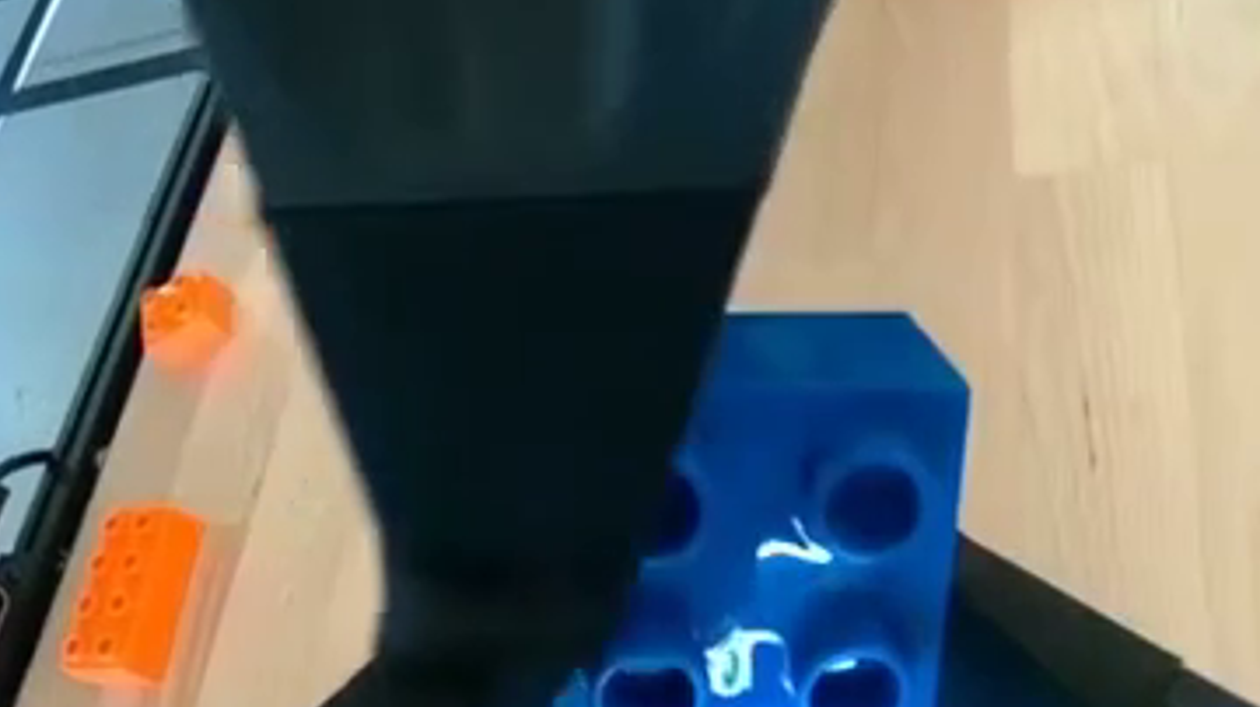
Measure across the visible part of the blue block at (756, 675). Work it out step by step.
Actual size ≈ 2.6 cm
Edge pixels: (608, 658), (935, 696)
Size in pixels = √((935 − 608)² + (696 − 658)²) = 329 px
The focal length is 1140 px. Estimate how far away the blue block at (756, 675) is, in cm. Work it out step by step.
Depth = focal length × actual size / size in pixels = 1140 × 2.6 / 329 = 9.0 cm
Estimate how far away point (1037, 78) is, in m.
0.398
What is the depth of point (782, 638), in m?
0.090
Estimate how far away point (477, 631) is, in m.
0.080
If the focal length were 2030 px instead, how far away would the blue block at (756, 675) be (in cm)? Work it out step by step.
Depth = focal length × actual size / size in pixels = 2030 × 2.6 / 329 = 16.0 cm
